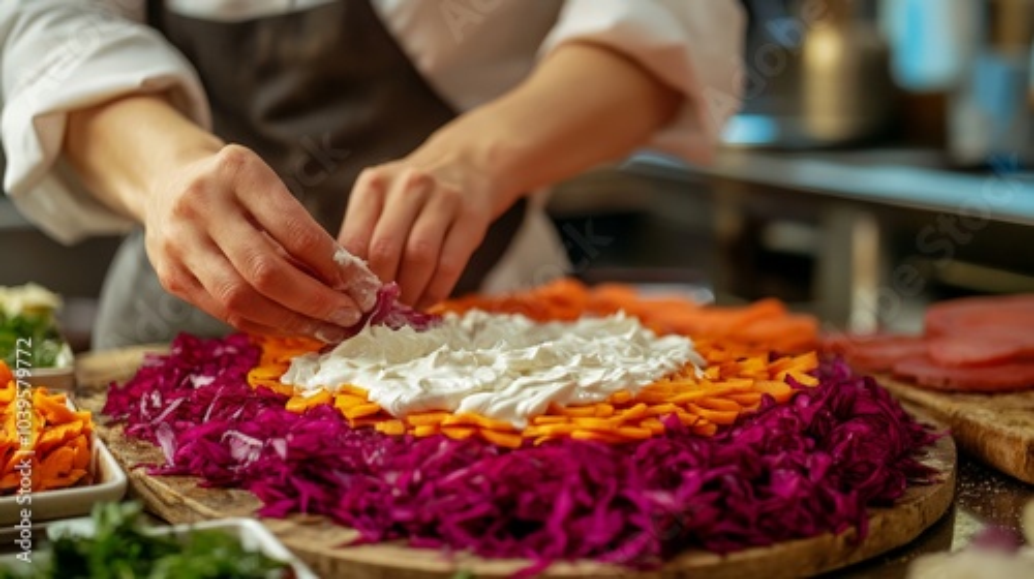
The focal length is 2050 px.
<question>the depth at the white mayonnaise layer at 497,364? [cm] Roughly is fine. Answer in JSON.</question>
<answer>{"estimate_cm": 117}</answer>
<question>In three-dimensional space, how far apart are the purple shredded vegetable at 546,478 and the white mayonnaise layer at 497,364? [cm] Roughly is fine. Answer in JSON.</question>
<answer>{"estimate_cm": 14}</answer>
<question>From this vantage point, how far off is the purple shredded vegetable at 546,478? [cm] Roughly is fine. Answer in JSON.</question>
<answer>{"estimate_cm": 104}</answer>
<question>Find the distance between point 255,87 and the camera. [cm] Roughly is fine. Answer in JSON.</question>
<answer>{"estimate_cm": 156}</answer>
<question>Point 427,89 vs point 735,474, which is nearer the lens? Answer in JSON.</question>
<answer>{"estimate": "point 735,474"}</answer>
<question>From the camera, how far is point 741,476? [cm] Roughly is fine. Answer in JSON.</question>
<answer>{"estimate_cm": 106}</answer>
